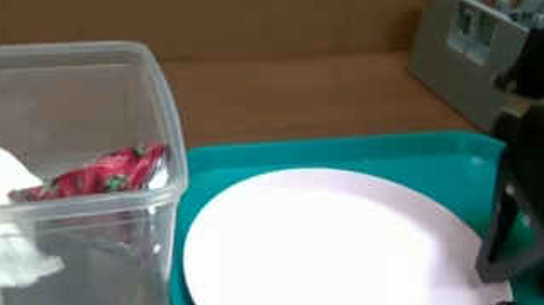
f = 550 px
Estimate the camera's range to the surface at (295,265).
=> Around 13.6 in.
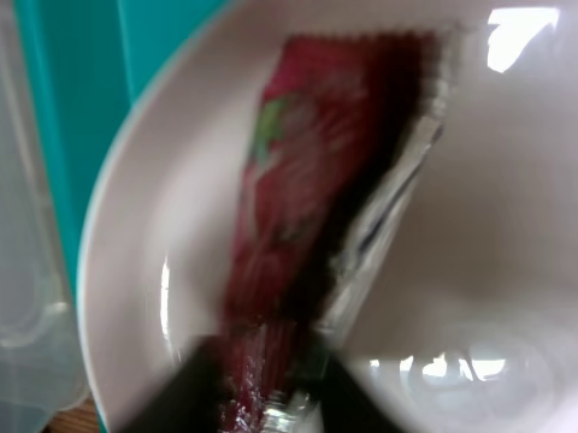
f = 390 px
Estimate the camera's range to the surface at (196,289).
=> Around 3.9 in.
